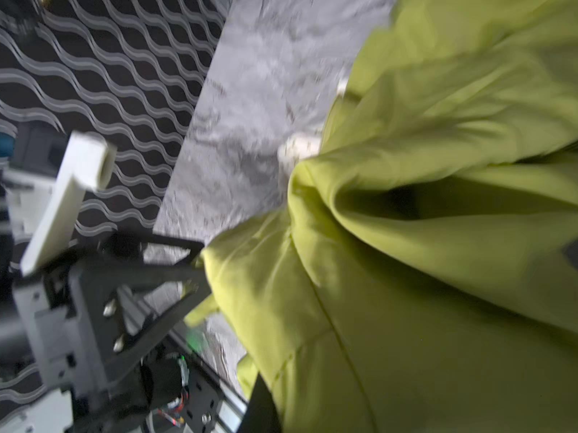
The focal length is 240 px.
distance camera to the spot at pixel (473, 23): 213 mm
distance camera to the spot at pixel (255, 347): 87 mm
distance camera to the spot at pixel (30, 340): 124 mm
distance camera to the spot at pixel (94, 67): 461 mm
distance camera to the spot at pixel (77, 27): 431 mm
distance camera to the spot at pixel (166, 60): 565 mm
